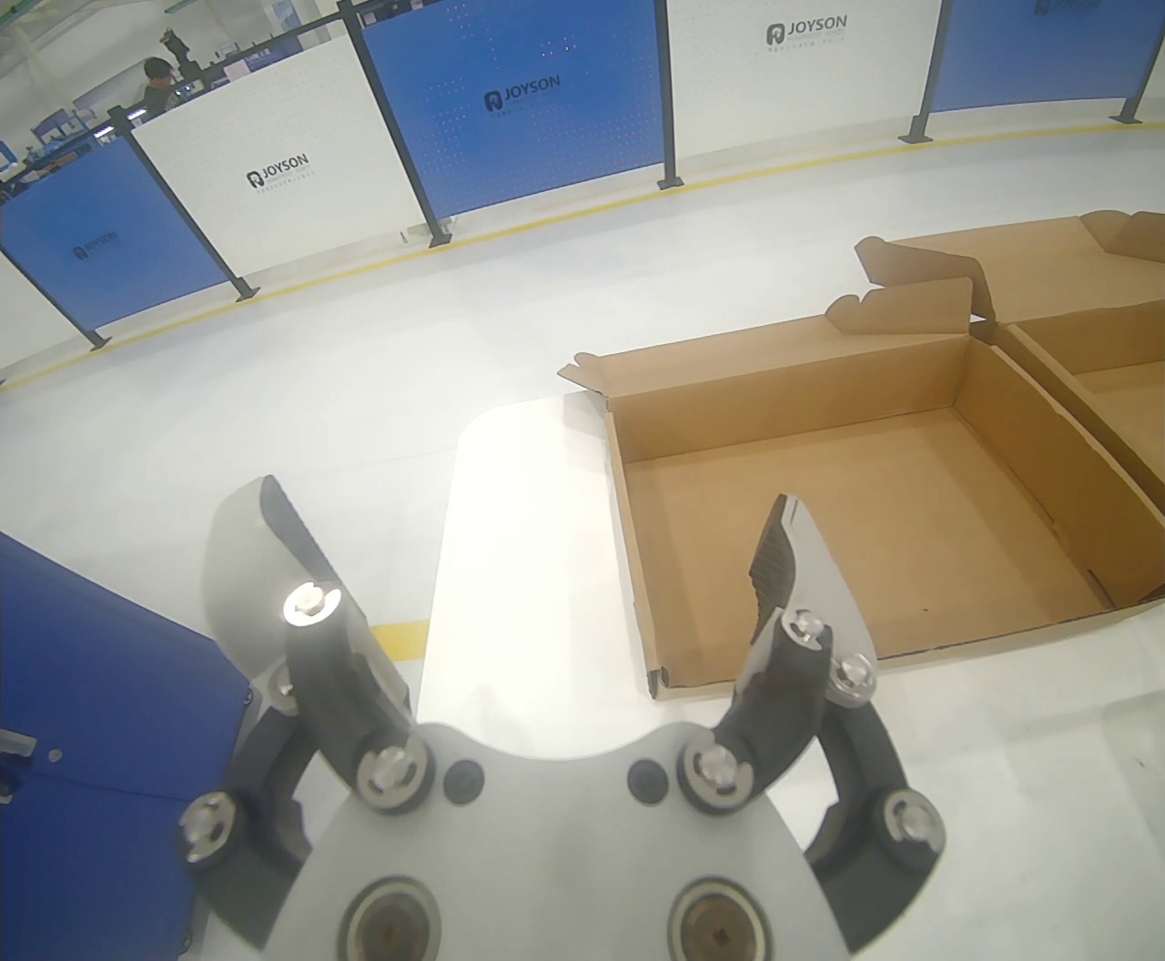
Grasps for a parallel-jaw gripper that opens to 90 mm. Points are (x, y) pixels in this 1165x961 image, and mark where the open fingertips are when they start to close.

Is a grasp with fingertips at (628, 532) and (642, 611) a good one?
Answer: No

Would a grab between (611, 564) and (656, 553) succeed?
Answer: Yes

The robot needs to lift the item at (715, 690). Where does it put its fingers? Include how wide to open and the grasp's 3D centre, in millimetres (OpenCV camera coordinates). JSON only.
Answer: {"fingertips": [[610, 542], [649, 534]], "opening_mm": 29, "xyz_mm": [47, 43, 317]}

